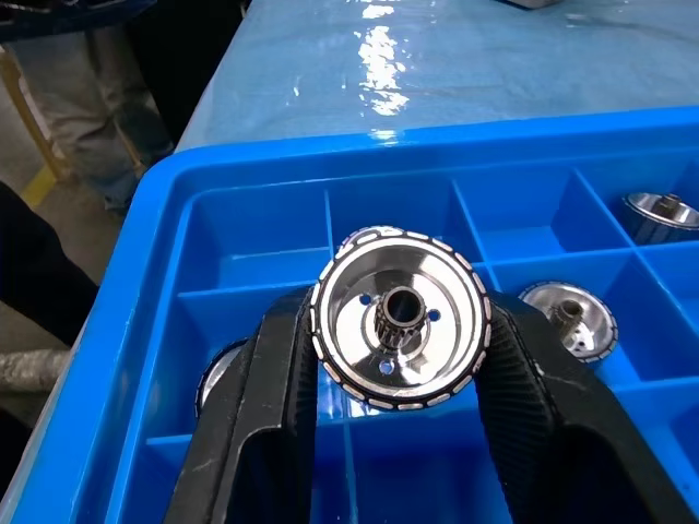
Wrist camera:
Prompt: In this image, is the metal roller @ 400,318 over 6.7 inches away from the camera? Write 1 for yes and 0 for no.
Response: 0

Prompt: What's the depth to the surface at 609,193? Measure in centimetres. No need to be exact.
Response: Roughly 19 centimetres.

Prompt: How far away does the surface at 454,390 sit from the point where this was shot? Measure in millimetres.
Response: Roughly 78 millimetres.

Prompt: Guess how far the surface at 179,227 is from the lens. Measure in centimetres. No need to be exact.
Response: Roughly 16 centimetres.

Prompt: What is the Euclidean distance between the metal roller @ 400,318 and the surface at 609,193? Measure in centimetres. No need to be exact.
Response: Roughly 16 centimetres.

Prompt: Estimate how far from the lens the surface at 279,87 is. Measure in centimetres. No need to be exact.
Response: Roughly 34 centimetres.

